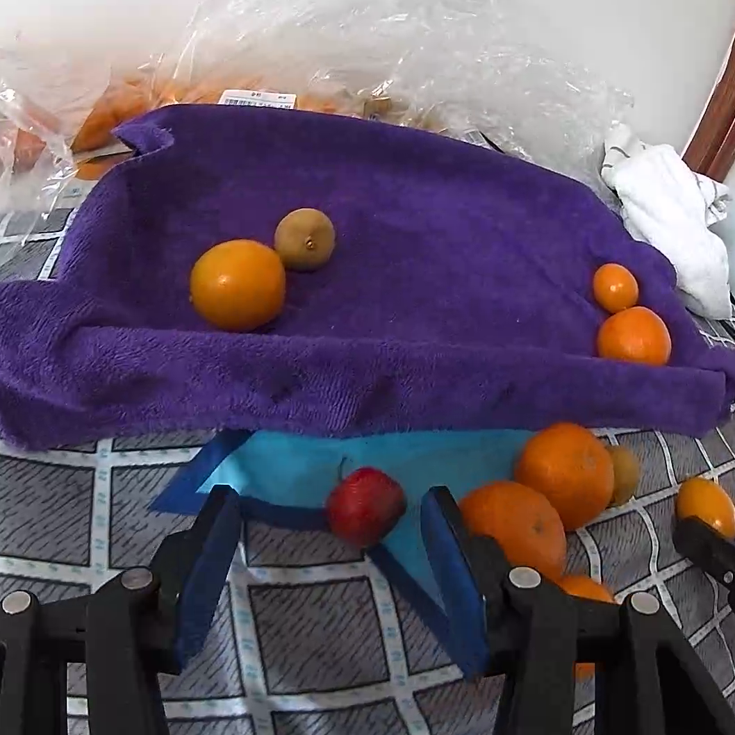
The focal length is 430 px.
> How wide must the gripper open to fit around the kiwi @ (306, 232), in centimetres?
About 2.5 cm.
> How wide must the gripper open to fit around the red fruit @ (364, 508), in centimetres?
About 2.3 cm.
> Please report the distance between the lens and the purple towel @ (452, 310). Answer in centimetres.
About 19.0 cm.
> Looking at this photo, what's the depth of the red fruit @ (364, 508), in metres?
About 0.114 m.
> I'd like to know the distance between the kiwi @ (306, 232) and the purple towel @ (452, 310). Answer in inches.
About 3.0 in.
